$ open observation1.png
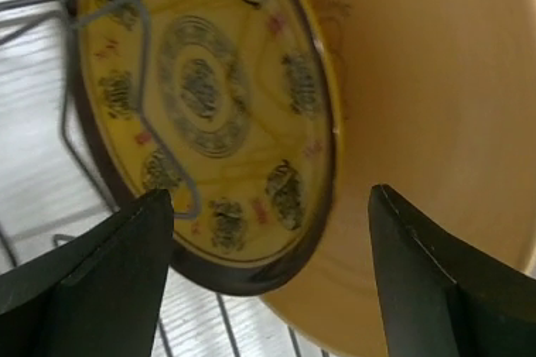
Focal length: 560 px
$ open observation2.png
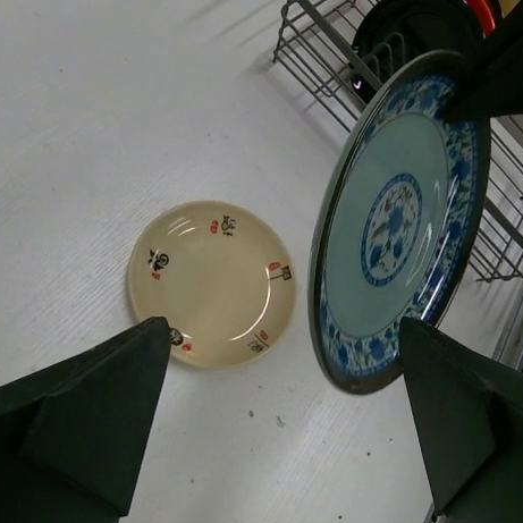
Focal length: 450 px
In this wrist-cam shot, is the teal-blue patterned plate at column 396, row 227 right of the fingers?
yes
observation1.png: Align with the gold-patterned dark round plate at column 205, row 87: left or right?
left
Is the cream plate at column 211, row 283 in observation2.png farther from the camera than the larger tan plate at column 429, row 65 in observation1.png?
yes
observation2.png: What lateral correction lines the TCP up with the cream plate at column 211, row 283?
left: 2.8 inches
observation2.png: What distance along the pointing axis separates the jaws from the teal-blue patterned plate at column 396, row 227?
2.8 inches
